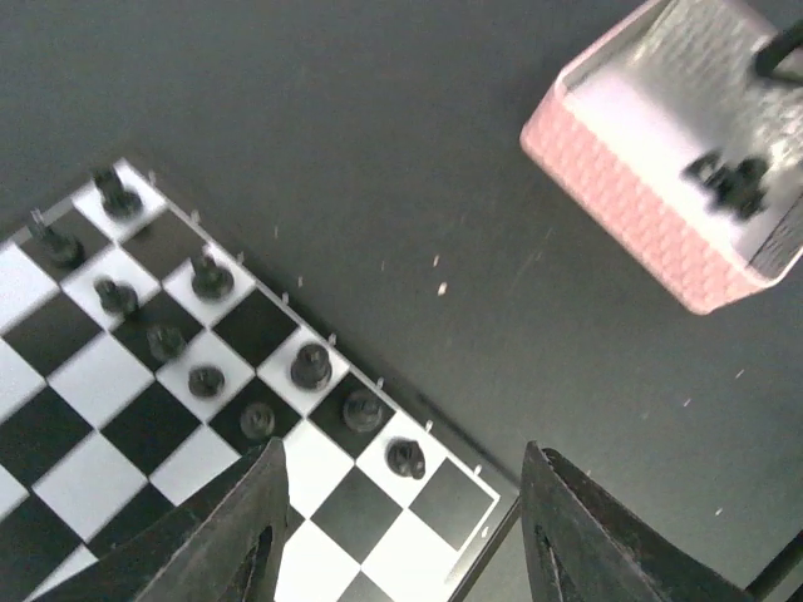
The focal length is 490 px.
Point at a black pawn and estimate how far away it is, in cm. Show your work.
Position in the image: (310, 370)
Edge pixels: (311, 344), (311, 389)
Size in pixels = 389 - 344 = 45 px
Physical size: about 2.2 cm
Depth = focal length * physical size / size in pixels = 490 * 2.2 / 45 = 24.0 cm
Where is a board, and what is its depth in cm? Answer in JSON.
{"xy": [109, 442], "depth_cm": 21.2}
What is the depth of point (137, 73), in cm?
28.9
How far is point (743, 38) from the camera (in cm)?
34.2
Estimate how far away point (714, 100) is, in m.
0.371
